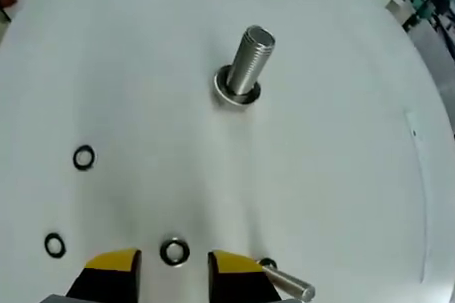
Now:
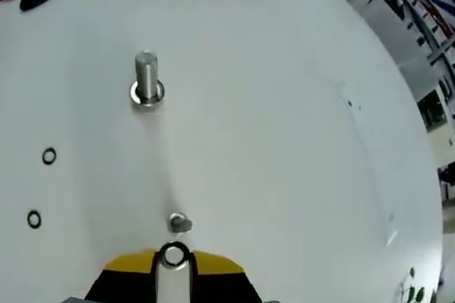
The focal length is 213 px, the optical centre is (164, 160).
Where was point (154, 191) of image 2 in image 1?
[235, 224]
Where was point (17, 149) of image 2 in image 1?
[38, 141]
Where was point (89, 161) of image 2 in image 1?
[146, 172]
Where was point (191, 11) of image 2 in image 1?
[266, 1]
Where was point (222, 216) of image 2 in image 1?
[306, 257]
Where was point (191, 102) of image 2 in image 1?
[282, 108]
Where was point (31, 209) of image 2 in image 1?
[52, 229]
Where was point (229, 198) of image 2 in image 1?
[316, 236]
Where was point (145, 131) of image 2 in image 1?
[228, 138]
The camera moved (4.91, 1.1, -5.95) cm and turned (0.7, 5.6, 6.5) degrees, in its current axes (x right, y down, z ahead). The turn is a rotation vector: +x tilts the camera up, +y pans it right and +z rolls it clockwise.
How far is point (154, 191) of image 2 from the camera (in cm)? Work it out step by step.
Same point in image 1: (235, 224)
Lens distortion: too large to triangulate
Depth by eye ≈ 19.8 cm
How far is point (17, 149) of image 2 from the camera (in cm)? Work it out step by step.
Same point in image 1: (38, 141)
Lens distortion: too large to triangulate
Depth by eye ≈ 20.2 cm
